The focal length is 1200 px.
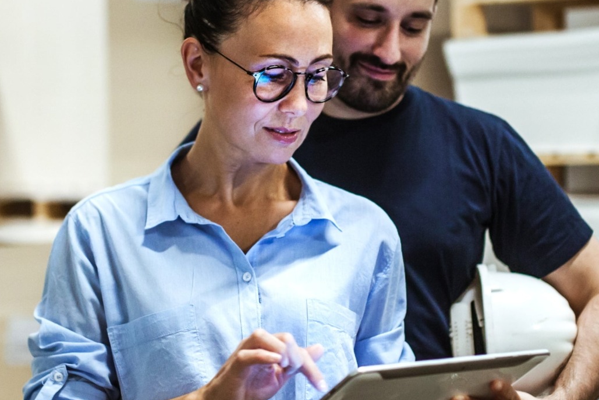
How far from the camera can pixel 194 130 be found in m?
2.14

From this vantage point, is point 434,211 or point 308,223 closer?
point 308,223

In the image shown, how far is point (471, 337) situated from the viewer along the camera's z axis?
2.03m

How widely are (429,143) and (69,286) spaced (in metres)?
0.79

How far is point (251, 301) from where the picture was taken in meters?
1.66

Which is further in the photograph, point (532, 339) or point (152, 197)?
point (532, 339)

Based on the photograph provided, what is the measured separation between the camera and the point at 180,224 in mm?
1673

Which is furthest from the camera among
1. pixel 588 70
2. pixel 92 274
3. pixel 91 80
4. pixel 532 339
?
pixel 91 80

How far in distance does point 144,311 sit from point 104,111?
2.95 meters

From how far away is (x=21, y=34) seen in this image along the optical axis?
16.0ft

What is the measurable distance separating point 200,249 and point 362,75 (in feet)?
1.91

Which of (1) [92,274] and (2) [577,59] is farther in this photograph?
(2) [577,59]

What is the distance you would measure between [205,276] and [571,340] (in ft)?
2.35

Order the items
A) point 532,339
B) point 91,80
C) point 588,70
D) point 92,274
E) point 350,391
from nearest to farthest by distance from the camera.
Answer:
point 350,391 → point 92,274 → point 532,339 → point 588,70 → point 91,80

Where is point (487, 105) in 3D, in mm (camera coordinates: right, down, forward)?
(584, -292, 3740)

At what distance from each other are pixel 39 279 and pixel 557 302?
300 cm

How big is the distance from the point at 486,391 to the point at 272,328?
0.30 metres

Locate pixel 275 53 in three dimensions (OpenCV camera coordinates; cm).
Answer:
(-3, -20, 162)

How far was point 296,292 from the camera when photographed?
167 cm

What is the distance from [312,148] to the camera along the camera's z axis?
7.13 ft

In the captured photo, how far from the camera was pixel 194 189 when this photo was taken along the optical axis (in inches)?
68.7

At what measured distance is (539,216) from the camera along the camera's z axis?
222cm

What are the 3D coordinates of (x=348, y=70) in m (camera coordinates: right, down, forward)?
(0.09, -0.23, 2.12)
